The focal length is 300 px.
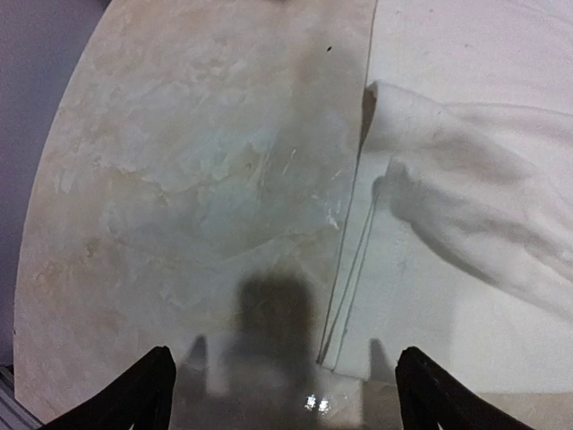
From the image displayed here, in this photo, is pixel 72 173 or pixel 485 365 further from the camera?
pixel 72 173

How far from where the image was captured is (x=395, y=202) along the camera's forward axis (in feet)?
0.481

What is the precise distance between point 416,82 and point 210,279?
0.159 meters

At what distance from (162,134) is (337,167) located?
0.349 ft

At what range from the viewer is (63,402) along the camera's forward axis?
155 millimetres

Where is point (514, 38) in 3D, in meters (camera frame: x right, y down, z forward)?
(0.162, -0.121, 0.148)

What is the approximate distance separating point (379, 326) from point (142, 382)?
11.1 centimetres

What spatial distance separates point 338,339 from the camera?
5.53 inches

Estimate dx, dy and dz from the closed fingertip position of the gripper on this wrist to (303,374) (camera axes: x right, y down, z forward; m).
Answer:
(0.009, 0.031, 0.048)

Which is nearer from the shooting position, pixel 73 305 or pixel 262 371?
pixel 262 371

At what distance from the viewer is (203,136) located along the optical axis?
0.168 m

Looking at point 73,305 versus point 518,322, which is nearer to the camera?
point 518,322

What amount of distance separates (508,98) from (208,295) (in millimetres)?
211

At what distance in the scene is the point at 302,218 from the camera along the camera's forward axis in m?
0.153

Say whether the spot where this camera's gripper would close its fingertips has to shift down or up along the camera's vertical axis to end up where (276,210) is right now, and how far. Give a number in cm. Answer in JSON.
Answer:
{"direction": "up", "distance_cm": 5.3}

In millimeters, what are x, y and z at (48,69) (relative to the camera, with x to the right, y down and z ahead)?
(-224, -134, 208)

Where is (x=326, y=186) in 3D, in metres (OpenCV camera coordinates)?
(0.021, -0.012, 0.154)

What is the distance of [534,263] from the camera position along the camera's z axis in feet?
0.421

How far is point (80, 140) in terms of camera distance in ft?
0.602

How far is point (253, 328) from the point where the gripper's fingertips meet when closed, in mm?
58

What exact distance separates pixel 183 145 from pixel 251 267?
0.081 m

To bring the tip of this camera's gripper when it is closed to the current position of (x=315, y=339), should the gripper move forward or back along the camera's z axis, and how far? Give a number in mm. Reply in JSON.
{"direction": "forward", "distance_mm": 50}

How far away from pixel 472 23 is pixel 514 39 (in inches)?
1.35

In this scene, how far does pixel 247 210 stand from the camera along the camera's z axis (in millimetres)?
158

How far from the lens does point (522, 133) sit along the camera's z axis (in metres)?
0.139
